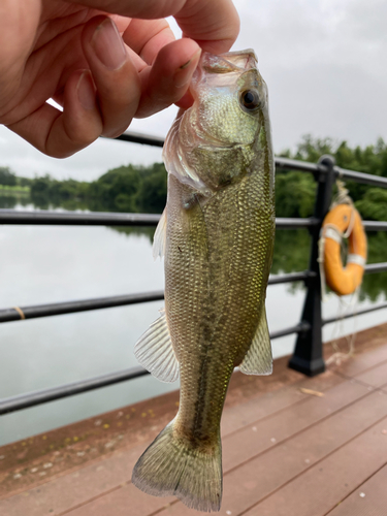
What's the straight distance from the railing post at (312,301) over to the orange life ring at (333,249) in feet?
1.1 ft
The length of the railing post is what in feet?
4.2 ft
Depth reading at the orange life ring in feet?
10.1 ft
